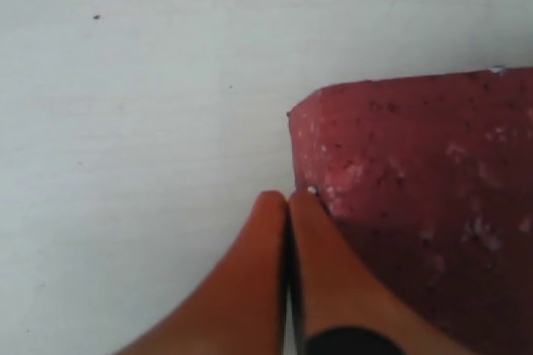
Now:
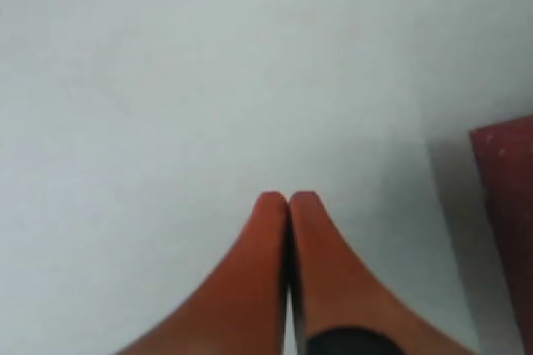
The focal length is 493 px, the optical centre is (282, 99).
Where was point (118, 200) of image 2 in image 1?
[225, 96]
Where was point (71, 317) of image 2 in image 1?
[165, 216]
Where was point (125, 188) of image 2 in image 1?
[233, 84]
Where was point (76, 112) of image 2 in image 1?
out of view
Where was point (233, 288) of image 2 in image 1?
on the gripper
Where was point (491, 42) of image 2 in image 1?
out of view
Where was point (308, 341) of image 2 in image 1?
on the gripper
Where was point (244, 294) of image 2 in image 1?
on the gripper
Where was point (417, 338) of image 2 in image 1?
on the gripper
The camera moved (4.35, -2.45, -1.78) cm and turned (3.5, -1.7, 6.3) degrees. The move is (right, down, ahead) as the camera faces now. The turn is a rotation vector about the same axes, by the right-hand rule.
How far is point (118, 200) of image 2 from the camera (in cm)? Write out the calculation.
In image 1: (225, 96)
Lens distortion: small
Corrected for the turn = (225, 96) rotated by (-3.5, 1.7, -6.3) degrees = (241, 132)
Disparity in x = 241 − 118 = 123 px
Pixels from centre = 241 − 282 = -41 px
Depth = (focal length × move right − pixels from centre × move ahead) / disparity = (493 × 4.35 − (-41) × (-1.78)) / 123 = (2144.55 − 72.98) / 123 = 2071.57 / 123 = 16.8 cm
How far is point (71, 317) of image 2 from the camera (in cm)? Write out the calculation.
In image 1: (165, 216)
Lens distortion: small
Corrected for the turn = (165, 216) rotated by (-3.5, 1.7, -6.3) degrees = (194, 259)
Disparity in x = 194 − 71 = 123 px
Pixels from centre = 194 − 282 = -88 px
Depth = (focal length × move right − pixels from centre × move ahead) / disparity = (493 × 4.35 − (-88) × (-1.78)) / 123 = (2144.55 − 156.64) / 123 = 1987.91 / 123 = 16.2 cm
